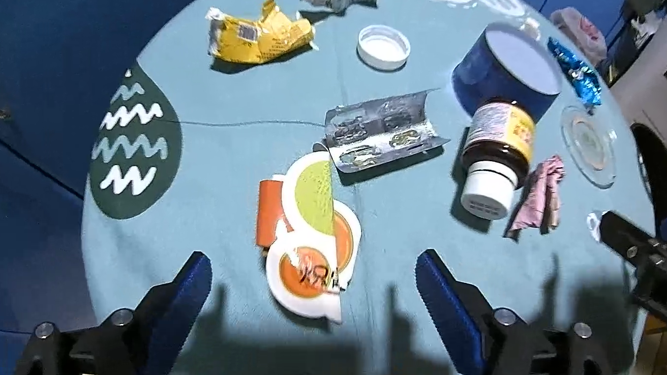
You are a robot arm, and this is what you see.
Imagine looking back at the camera from the far side of the scene. Would the yellow crumpled packet at pixel (256, 34) be on your right or left compared to the silver blister pack?

right

If the wrist camera were rolled a half turn about its viewing axis before the shot, which side of the yellow crumpled packet at pixel (256, 34) would the silver blister pack appear on, left or right?

left

